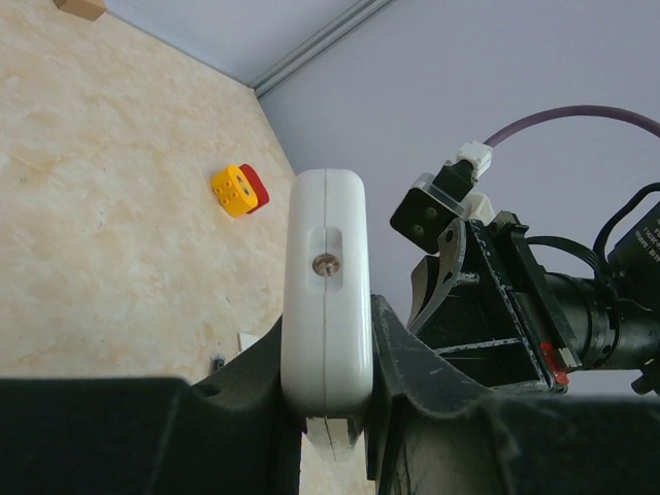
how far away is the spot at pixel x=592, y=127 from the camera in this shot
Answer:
The camera is 729 millimeters from the spot at pixel x=592, y=127.
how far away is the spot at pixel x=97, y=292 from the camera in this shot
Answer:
The camera is 357 millimeters from the spot at pixel x=97, y=292.
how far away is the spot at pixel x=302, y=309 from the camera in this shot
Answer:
The camera is 85 millimeters from the spot at pixel x=302, y=309.
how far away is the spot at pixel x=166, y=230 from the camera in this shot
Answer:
The camera is 465 millimeters from the spot at pixel x=166, y=230.
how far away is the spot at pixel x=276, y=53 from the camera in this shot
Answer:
The camera is 878 millimeters from the spot at pixel x=276, y=53.
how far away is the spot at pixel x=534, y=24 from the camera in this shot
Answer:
The camera is 754 millimeters from the spot at pixel x=534, y=24.
